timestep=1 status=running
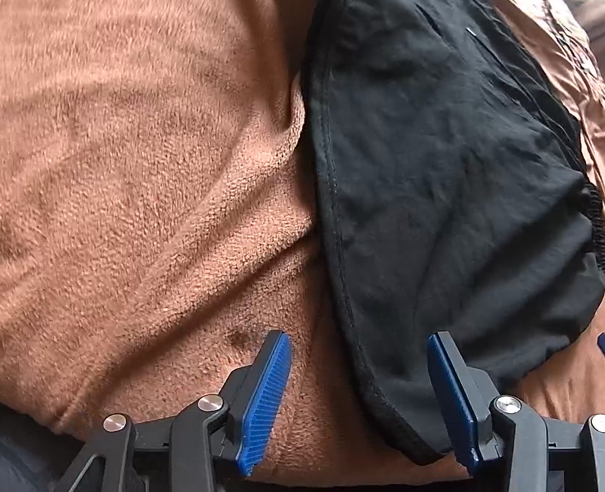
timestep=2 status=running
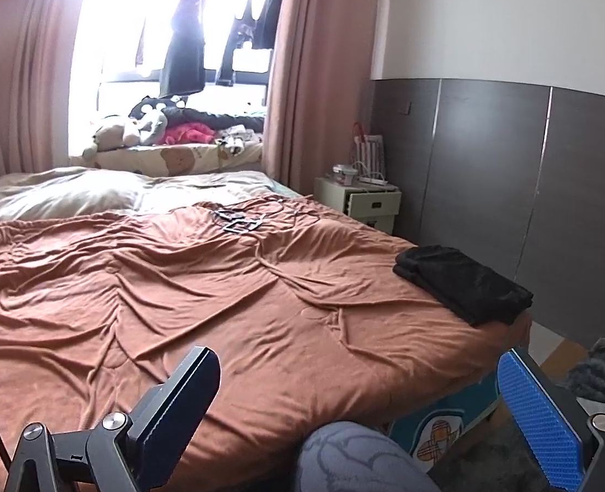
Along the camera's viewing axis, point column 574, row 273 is 1.153 metres out.
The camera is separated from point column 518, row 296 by 0.664 metres.
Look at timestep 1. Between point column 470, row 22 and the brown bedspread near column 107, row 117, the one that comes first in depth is the brown bedspread near column 107, row 117.
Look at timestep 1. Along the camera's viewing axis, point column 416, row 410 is 0.120 metres out.
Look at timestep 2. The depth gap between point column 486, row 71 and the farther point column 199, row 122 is 0.595 metres.
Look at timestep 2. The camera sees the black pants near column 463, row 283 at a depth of 0.724 metres.
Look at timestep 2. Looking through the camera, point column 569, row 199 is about 1.137 metres away.
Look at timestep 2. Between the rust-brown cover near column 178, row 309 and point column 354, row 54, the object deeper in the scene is point column 354, row 54.
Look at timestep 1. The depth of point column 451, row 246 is 0.161 metres.
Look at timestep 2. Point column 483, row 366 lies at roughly 0.560 metres from the camera.
